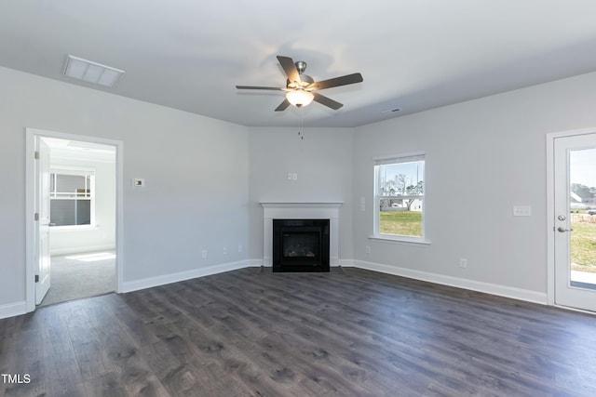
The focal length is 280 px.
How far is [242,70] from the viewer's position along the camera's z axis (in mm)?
3023

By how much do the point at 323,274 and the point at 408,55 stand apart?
3448mm

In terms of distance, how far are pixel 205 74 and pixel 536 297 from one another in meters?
4.78

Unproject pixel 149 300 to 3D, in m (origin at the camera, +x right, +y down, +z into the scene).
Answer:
(-1.88, 1.30, 3.55)

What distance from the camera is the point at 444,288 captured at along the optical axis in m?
4.00

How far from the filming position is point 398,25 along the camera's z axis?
229 centimetres

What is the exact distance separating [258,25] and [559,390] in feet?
11.2

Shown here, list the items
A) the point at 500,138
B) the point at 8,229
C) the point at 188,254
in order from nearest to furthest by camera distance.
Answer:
the point at 8,229
the point at 500,138
the point at 188,254

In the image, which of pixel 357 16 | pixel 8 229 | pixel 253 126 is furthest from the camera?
pixel 253 126

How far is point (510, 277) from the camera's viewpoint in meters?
3.65

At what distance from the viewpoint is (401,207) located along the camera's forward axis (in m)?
4.85

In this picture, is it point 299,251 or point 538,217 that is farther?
point 299,251

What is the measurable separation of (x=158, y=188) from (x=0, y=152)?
1.67 meters

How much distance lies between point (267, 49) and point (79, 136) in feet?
8.82

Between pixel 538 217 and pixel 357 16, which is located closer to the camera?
pixel 357 16

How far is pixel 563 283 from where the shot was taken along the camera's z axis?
129 inches

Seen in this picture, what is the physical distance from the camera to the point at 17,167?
10.2 ft

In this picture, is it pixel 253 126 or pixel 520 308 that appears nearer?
pixel 520 308

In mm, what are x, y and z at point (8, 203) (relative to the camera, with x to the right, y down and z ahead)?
(-3162, 51, 3061)

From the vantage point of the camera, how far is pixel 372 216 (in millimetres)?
5141

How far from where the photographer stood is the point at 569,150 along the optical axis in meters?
3.26

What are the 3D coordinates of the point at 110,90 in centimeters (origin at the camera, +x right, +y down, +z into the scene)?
(-243, -140, 363)

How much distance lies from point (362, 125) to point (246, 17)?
11.4 feet
